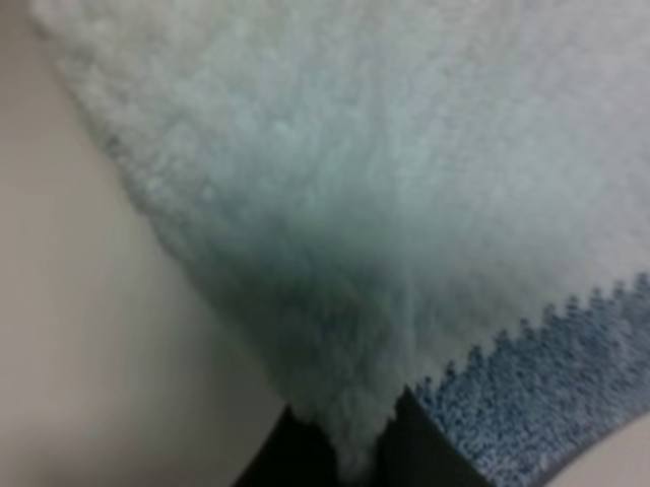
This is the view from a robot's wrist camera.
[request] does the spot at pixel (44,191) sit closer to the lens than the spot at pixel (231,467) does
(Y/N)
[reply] Y
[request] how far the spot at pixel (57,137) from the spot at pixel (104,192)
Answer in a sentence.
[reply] The direct distance between the spot at pixel (57,137) and the spot at pixel (104,192) works out to 1.7 cm.
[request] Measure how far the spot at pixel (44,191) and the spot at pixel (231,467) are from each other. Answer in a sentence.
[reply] The actual distance between the spot at pixel (44,191) and the spot at pixel (231,467) is close to 10.3 cm.
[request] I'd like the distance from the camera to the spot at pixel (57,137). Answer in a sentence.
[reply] The depth of the spot at pixel (57,137) is 15.7 cm.
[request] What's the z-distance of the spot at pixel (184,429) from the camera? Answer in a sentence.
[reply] Measured from the camera, the spot at pixel (184,429) is 19.6 cm away.
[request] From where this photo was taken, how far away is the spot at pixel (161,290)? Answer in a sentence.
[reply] In camera coordinates, the spot at pixel (161,290) has a depth of 17.5 cm.
